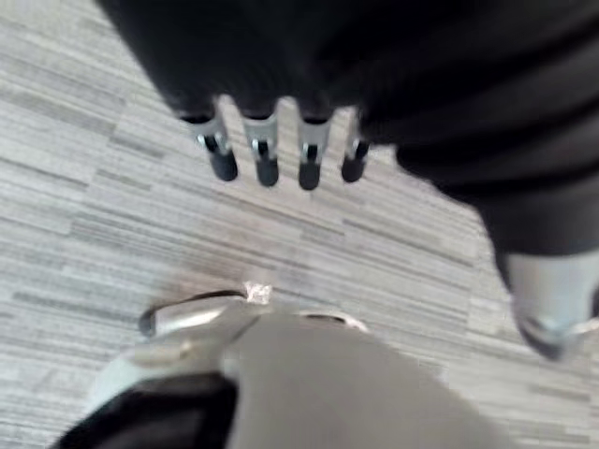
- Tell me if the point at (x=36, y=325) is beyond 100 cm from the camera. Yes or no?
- No.
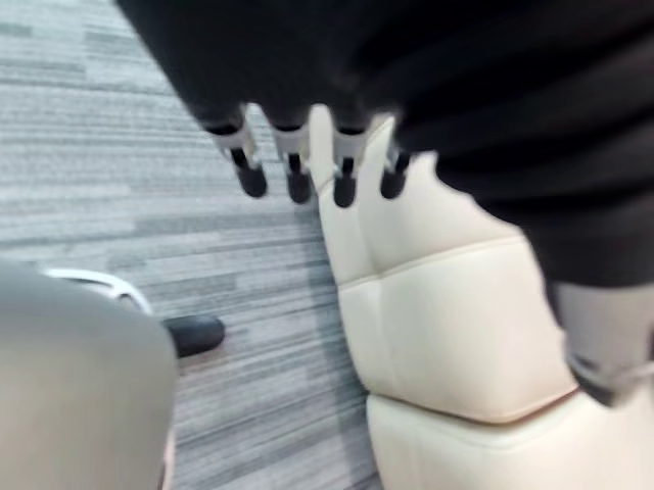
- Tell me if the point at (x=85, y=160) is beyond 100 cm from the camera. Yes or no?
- No.
